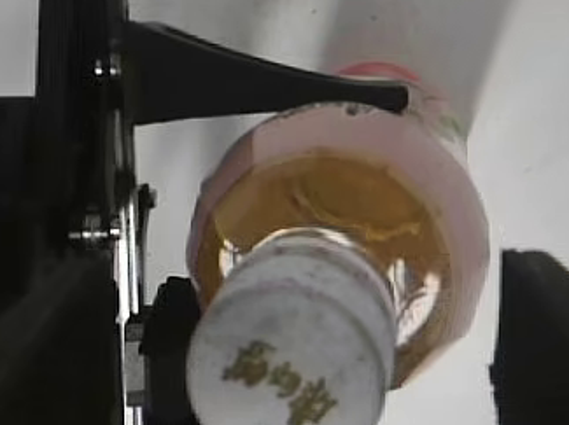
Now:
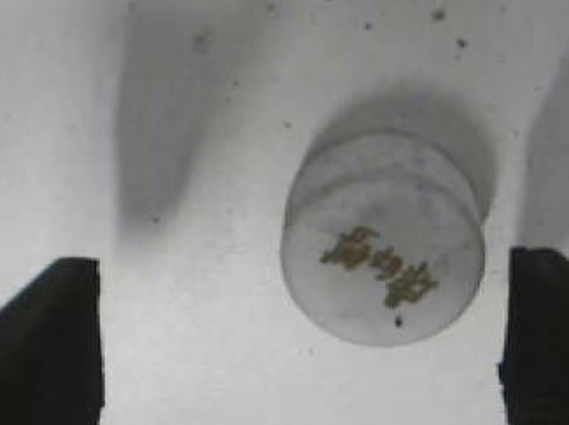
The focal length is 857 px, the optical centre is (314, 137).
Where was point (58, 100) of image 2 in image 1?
out of view
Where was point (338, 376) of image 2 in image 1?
out of view
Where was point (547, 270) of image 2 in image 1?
on the gripper
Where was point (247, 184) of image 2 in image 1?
out of view
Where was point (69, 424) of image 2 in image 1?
on the gripper
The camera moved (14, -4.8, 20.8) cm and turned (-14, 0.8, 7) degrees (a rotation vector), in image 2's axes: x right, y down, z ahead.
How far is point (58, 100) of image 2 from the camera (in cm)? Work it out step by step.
In image 1: out of view, so can't triangulate
Depth by eye ≈ 12.3 cm
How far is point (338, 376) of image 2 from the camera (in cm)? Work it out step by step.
In image 1: out of view, so can't triangulate
Depth by eye ≈ 13.9 cm
